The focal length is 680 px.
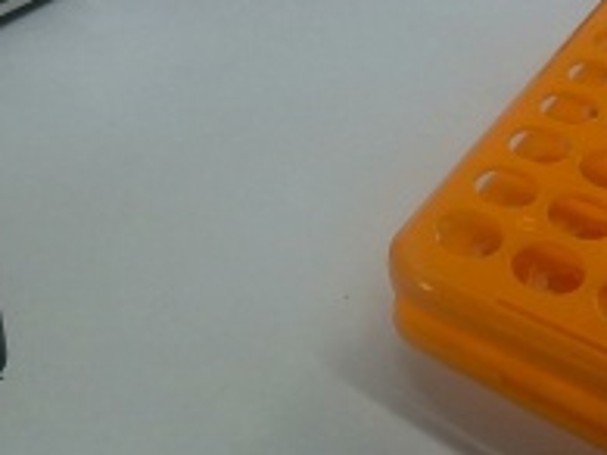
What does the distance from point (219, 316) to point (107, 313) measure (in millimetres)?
41

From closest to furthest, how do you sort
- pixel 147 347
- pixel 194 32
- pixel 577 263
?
pixel 577 263 < pixel 147 347 < pixel 194 32

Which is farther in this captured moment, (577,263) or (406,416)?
(406,416)

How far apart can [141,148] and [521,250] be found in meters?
0.188

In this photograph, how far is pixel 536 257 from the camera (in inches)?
7.11

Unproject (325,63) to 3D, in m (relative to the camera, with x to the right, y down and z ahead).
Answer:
(0.011, -0.083, 0.344)

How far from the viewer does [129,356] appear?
226 millimetres

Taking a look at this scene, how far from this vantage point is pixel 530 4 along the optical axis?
36.8 centimetres

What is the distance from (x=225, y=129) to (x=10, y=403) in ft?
0.501

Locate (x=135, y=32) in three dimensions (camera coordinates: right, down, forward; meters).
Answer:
(-0.096, -0.111, 0.385)

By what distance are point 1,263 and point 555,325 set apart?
0.673 feet

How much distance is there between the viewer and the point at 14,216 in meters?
0.282

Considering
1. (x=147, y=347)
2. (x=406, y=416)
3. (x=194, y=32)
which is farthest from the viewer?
(x=194, y=32)

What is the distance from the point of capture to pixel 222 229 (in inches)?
10.48

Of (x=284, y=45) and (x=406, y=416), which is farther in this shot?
(x=284, y=45)

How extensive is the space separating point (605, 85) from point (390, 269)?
10.8 cm

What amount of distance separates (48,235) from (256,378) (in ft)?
0.375

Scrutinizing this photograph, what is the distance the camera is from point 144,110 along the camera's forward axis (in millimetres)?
328

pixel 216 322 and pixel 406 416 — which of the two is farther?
pixel 216 322

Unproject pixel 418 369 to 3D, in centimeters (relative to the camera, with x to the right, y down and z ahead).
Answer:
(3.6, 4.4, 21.3)

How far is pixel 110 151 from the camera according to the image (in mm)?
308

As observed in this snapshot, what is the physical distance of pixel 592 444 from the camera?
0.190m

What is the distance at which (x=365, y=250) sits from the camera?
251mm
